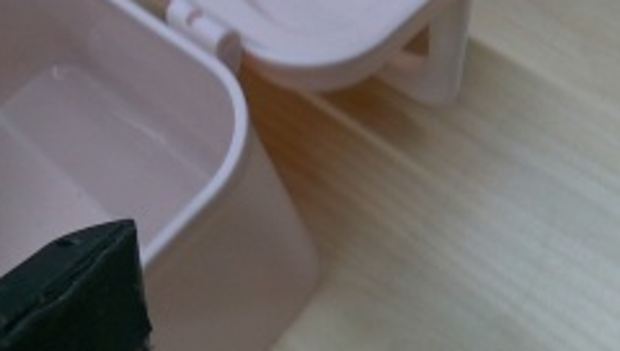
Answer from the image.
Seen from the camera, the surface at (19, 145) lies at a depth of 0.310 m.
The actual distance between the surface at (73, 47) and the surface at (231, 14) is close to 0.162 m.
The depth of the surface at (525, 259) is 0.232 m.
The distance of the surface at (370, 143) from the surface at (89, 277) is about 0.206 m.
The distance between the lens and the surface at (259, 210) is 0.170 m.
